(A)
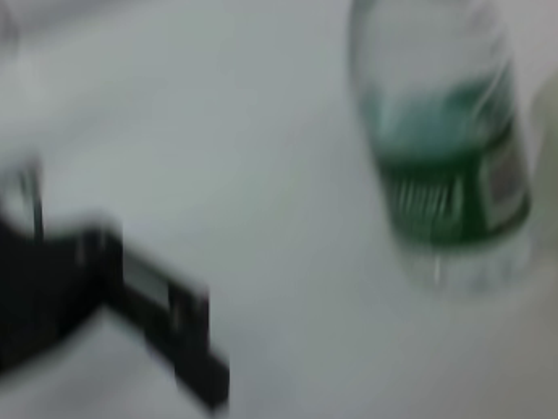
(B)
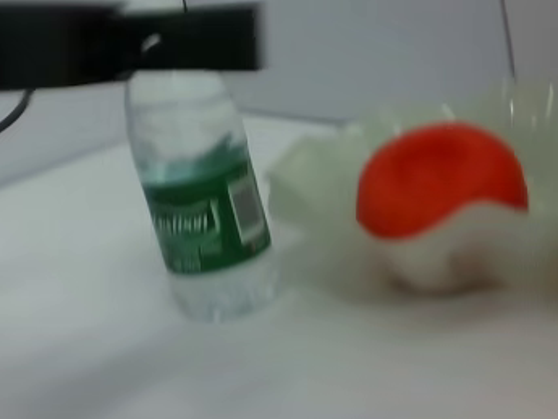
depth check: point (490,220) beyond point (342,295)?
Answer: No.
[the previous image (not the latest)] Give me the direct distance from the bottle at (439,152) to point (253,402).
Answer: Around 0.127 m.
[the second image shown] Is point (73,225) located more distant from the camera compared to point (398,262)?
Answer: Yes.
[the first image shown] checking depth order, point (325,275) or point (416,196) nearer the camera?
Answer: Should be point (416,196).
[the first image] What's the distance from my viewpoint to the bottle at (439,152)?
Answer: Approximately 0.373 m.
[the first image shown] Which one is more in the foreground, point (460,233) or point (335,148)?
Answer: It's point (460,233).
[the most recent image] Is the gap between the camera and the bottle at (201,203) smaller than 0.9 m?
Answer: Yes.
